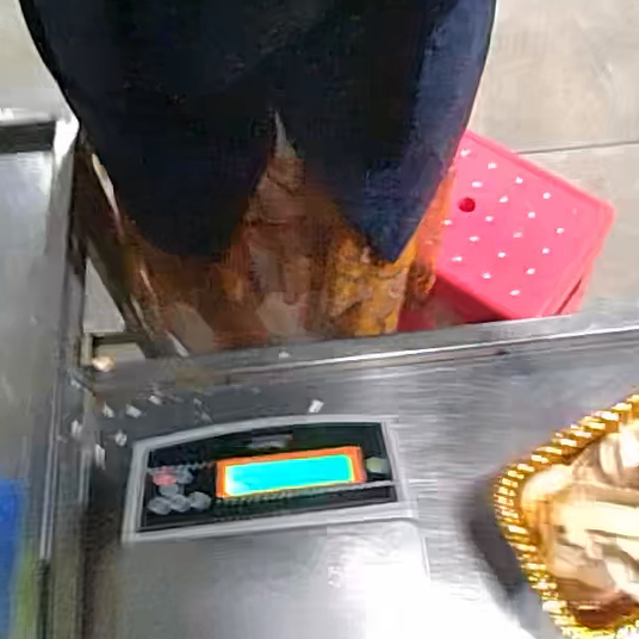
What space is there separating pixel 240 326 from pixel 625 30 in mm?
962

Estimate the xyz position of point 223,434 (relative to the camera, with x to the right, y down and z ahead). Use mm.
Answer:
(-69, 86, 521)

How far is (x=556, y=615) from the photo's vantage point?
0.420 metres

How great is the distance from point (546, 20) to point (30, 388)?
118.1cm

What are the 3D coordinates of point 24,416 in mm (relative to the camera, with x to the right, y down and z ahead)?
(-222, 76, 547)

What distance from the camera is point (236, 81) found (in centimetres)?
52.2

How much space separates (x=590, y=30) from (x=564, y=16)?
0.056m

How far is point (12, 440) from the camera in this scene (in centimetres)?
53.4

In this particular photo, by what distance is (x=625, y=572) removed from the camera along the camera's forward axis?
0.408 meters

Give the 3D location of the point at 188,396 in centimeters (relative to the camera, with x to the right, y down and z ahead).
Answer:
(-10.2, 6.3, 56.9)

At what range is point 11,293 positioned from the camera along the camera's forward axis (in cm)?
62.2

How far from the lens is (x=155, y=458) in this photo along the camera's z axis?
0.504m

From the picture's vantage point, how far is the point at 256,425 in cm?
52.8

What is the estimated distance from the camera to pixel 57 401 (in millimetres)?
550

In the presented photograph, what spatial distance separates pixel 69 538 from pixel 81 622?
58mm

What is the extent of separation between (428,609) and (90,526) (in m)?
0.257

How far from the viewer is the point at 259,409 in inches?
22.34
